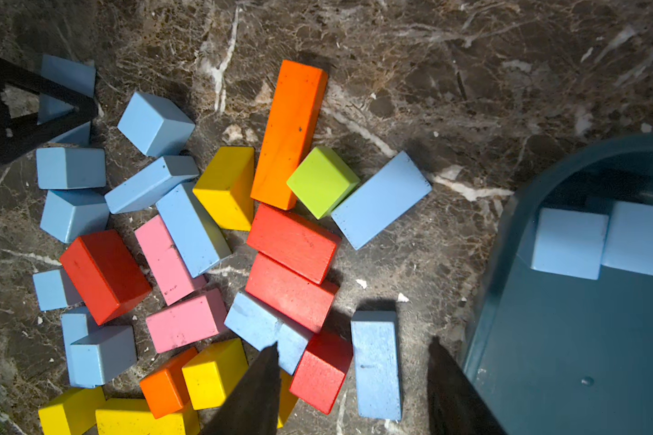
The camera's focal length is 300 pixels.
Going 6 in along the direction the fingers point: short of the blue bar still? Yes or no?
Answer:
No
Which way should I jog the tool to line it up with the blue bar, left or right? Answer in a sentence.
Answer:
The blue bar lies to the gripper's right.
how much up/down does the arm need to go, in the gripper frame, to face the blue bar straight on
Answer in a sentence.
Answer:
The up/down move of the end effector in its own frame that lines it up with the blue bar is 3.7 in down.
